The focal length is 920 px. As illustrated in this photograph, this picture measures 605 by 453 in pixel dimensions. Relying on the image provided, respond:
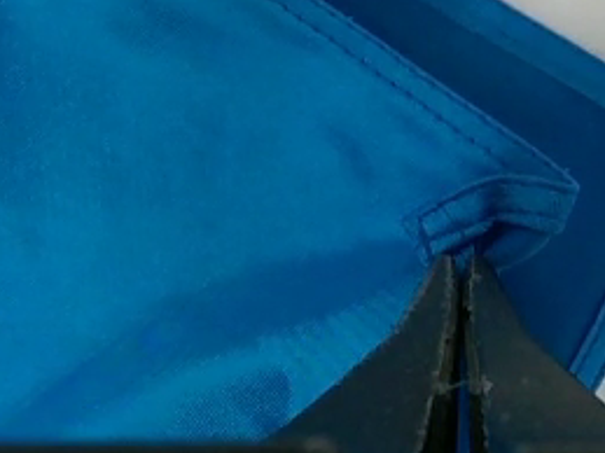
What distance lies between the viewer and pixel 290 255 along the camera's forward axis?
205mm

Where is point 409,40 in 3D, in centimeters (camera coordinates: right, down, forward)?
(2.3, -4.0, 19.3)

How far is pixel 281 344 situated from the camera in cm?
20.5

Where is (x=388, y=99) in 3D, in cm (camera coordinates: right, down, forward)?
(1.9, -2.8, 19.7)

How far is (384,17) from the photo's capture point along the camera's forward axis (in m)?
0.192

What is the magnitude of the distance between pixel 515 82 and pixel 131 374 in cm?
10.4

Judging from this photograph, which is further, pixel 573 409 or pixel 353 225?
pixel 353 225

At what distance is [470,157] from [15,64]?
9.7cm

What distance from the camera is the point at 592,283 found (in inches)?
7.88

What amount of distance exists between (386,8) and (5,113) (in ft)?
0.269

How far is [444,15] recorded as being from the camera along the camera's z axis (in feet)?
0.631

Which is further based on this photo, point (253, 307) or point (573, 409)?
point (253, 307)

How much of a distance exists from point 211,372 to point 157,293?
21 mm

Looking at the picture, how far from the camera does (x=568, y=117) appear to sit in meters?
0.195

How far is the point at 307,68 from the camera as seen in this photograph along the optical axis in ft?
0.650

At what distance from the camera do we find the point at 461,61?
0.194m

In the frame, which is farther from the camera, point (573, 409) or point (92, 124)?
point (92, 124)

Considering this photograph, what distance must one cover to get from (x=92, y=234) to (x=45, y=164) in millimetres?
18

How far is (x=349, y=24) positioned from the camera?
0.636 ft

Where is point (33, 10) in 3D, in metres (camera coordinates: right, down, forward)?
(-0.055, -0.045, 0.198)

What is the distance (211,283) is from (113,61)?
52 millimetres
